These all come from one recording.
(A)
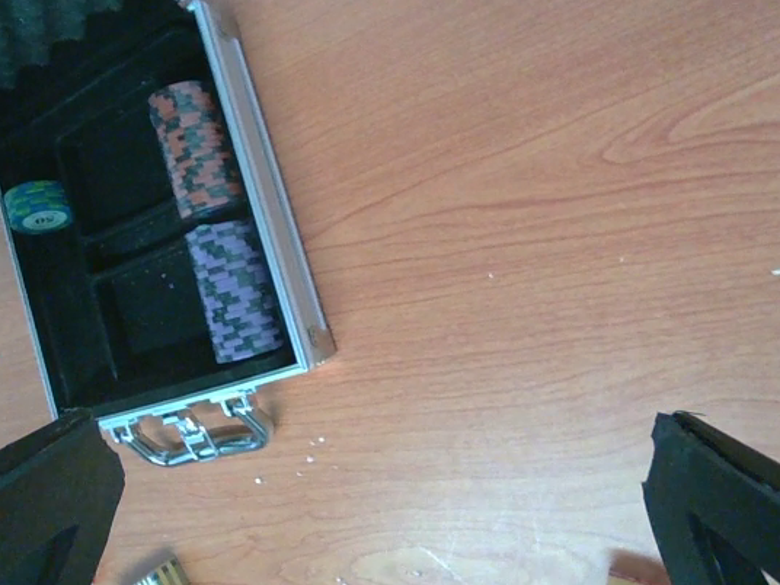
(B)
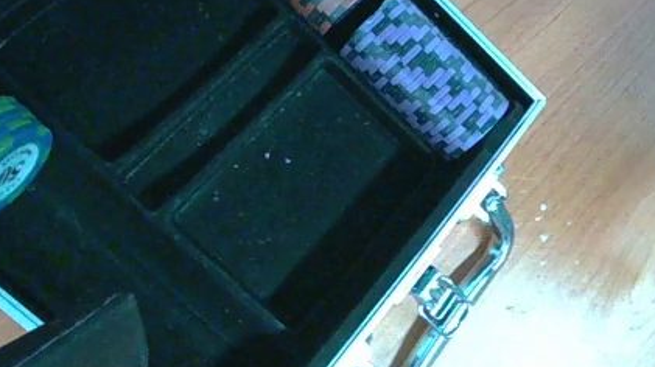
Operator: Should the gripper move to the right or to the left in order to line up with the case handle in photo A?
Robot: Left
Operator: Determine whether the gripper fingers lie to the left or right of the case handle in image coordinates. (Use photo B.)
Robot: Left
